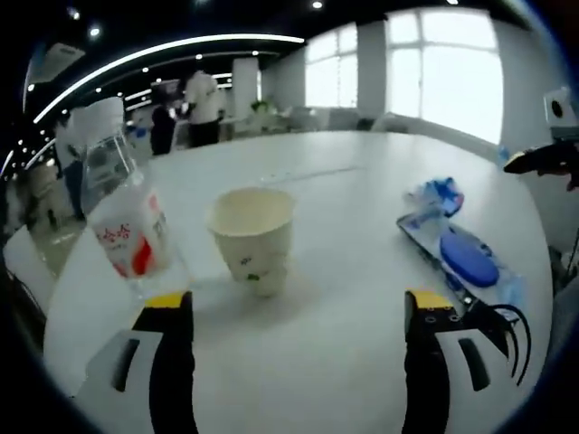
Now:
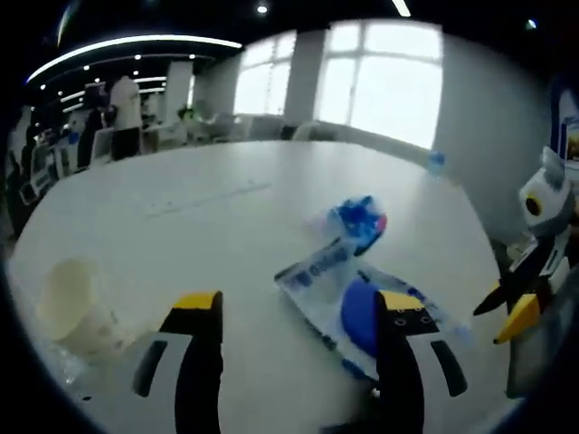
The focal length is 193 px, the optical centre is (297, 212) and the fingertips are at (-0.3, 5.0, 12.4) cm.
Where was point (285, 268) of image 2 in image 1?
[403, 216]
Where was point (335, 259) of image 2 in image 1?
[433, 215]
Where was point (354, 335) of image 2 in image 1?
[451, 262]
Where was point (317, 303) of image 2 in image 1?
[425, 240]
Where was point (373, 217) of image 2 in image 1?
[453, 194]
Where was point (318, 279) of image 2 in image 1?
[424, 226]
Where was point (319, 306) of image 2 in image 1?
[427, 242]
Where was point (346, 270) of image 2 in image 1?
[440, 224]
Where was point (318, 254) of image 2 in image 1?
[422, 209]
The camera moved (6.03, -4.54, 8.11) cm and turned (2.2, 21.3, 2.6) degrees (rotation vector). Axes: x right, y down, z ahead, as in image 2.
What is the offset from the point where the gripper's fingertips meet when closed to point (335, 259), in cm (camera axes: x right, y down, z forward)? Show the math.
In image 1: (433, 215)
Lens distortion: too large to triangulate
Estimated depth ≈ 20.8 cm
Right of the camera ≈ 4.2 cm
Down from the camera ≈ 5.3 cm
From the fingertips = (right, down, depth) - fingertips = (4.2, 5.3, 20.8) - (-0.3, 5.0, 12.4) = (4.5, 0.3, 8.4) cm
Between the fingers? no
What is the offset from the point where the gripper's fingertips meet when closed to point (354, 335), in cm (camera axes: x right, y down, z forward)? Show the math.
In image 1: (451, 262)
Lens distortion: too large to triangulate
Estimated depth ≈ 13.1 cm
Right of the camera ≈ 4.7 cm
Down from the camera ≈ 10.3 cm
From the fingertips = (right, down, depth) - fingertips = (4.7, 10.3, 13.1) - (-0.3, 5.0, 12.4) = (5.0, 5.3, 0.7) cm
Between the fingers? no
